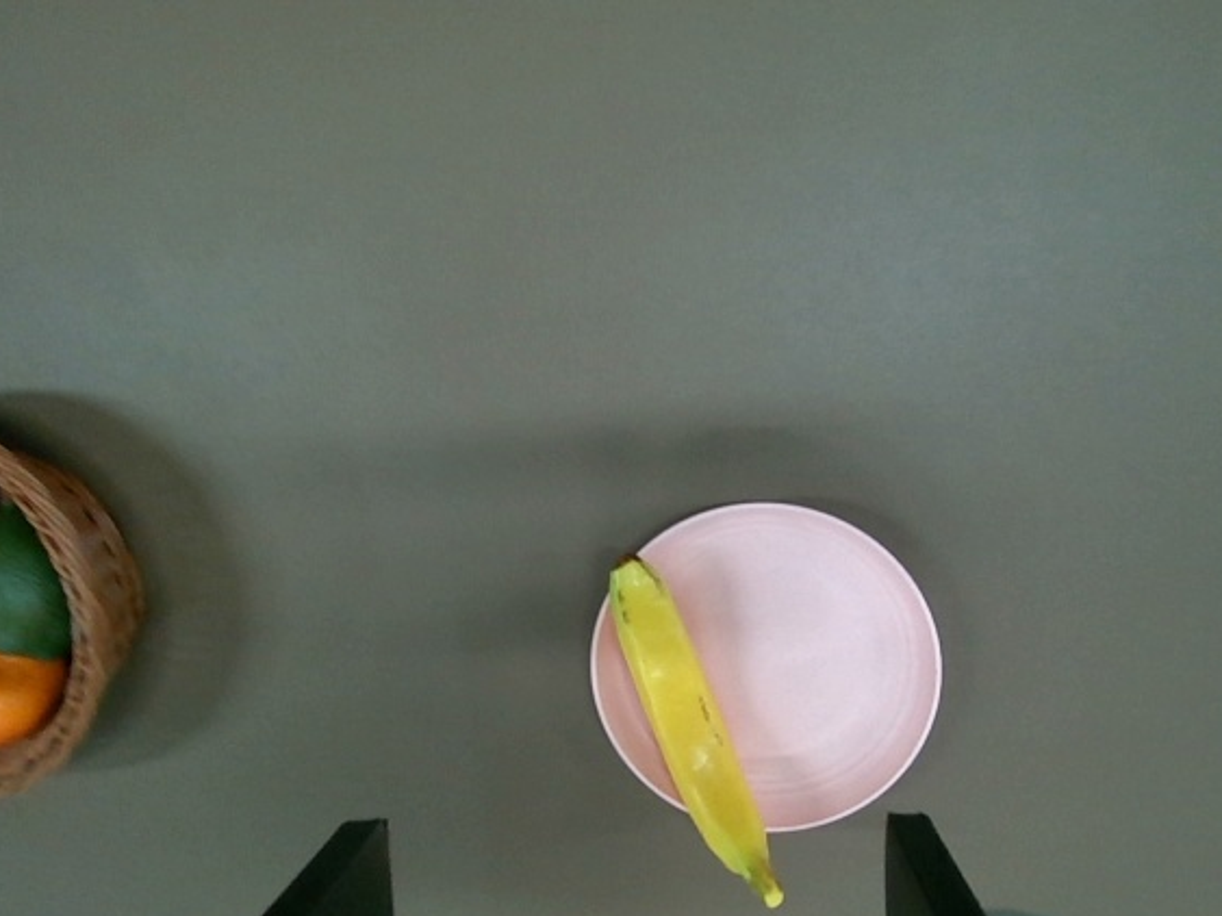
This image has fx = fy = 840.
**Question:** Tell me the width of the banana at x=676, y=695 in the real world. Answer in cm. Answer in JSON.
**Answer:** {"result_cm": 3.9}

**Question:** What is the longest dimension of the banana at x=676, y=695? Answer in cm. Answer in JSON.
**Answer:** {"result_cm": 18.7}

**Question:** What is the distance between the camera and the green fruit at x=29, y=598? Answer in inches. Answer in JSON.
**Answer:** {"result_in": 18.1}

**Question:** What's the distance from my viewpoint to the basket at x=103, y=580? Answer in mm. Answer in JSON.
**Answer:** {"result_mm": 478}

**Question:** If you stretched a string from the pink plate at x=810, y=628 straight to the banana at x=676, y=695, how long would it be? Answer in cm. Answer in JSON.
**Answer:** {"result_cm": 8.7}

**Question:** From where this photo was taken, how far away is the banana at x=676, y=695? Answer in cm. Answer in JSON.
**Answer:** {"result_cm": 46.2}

